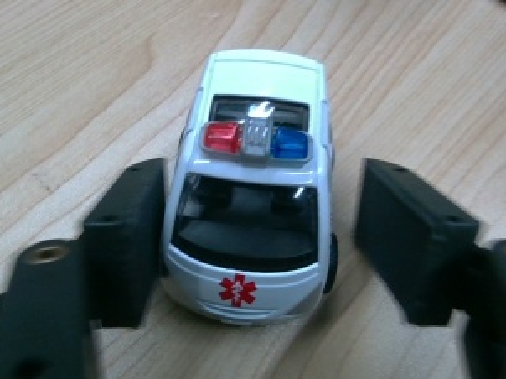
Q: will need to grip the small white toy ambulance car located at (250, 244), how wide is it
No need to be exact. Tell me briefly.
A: 36 millimetres wide.
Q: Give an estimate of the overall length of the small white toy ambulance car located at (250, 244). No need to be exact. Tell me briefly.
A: Probably 68 millimetres.
